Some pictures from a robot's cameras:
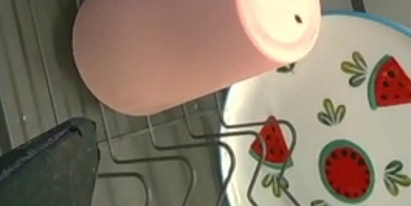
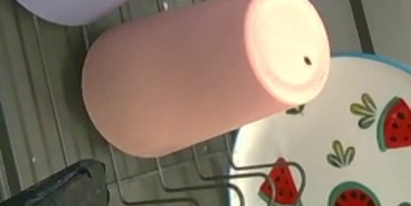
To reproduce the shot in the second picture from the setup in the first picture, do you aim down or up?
up
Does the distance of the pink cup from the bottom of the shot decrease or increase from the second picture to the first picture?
increase
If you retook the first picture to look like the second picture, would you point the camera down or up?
up
